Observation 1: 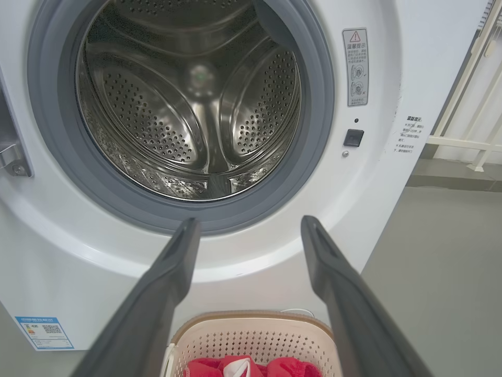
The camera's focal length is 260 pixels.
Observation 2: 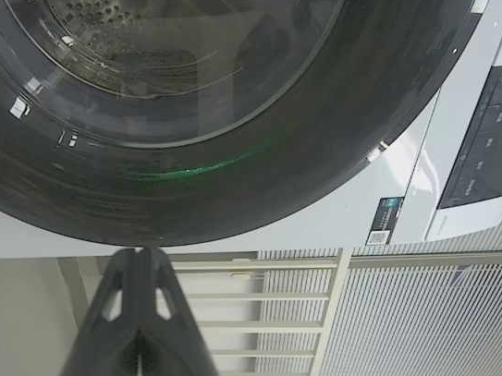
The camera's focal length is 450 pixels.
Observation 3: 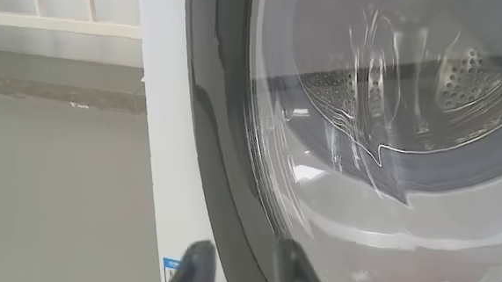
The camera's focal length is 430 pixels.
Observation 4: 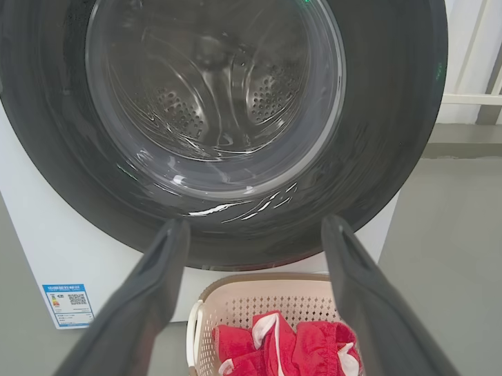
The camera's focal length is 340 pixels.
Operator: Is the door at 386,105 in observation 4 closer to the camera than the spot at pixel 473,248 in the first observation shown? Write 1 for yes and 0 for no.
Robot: 1
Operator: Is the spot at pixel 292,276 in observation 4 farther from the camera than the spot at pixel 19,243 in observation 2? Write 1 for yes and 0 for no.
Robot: 1
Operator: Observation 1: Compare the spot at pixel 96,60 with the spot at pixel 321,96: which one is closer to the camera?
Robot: the spot at pixel 321,96
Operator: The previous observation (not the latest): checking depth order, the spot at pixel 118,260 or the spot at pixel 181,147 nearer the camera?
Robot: the spot at pixel 181,147
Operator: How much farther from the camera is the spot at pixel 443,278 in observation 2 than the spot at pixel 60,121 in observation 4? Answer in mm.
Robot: 1724 millimeters
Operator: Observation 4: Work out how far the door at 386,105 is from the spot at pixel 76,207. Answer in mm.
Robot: 444 millimeters
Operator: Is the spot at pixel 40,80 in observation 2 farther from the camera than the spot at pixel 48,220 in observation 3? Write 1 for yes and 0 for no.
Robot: 0
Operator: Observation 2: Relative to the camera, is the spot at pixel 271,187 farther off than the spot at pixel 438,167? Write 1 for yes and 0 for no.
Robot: 0
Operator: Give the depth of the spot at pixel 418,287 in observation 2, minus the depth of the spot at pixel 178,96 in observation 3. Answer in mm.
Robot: 1656 millimeters
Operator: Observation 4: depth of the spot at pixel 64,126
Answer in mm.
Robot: 431 millimeters
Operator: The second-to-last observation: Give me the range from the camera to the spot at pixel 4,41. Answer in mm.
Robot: 1801 millimeters
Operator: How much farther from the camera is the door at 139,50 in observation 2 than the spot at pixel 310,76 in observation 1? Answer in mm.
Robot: 128 millimeters
